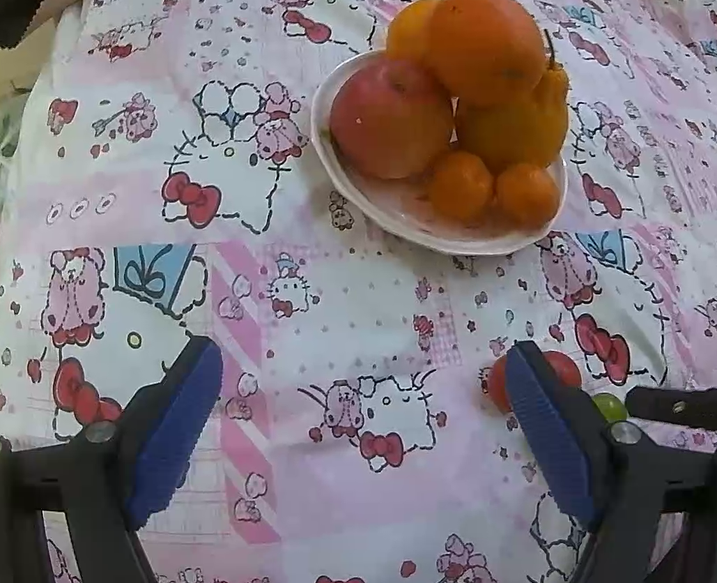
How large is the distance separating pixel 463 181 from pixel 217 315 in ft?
0.56

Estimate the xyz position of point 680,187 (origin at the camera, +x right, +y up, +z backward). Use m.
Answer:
(0.323, 0.091, -0.333)

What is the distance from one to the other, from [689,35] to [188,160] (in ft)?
2.53

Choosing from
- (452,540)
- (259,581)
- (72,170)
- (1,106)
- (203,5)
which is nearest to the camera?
(259,581)

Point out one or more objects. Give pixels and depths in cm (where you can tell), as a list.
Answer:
- pink cartoon-print cloth (288, 271): 25.1 cm
- apple (391, 118): 23.8 cm
- red tomato (560, 373)
- white plate (400, 216)
- green fruit (610, 405)

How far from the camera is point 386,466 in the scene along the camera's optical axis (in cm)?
21.7

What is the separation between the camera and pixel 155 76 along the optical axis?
0.28m

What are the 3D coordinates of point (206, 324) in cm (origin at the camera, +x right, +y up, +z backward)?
(-8.3, -2.0, -22.7)

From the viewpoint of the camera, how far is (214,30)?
1.014 feet

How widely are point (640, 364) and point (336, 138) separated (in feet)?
0.90

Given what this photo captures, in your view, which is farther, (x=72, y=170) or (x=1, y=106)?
(x=1, y=106)

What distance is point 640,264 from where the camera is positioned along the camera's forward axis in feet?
0.98

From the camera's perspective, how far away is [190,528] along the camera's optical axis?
0.604 ft

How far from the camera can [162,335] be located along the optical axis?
0.727 feet

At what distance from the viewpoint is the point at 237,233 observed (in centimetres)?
24.7

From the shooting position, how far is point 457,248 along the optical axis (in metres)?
0.25

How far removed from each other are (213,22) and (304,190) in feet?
0.66

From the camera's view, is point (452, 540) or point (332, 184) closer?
point (452, 540)
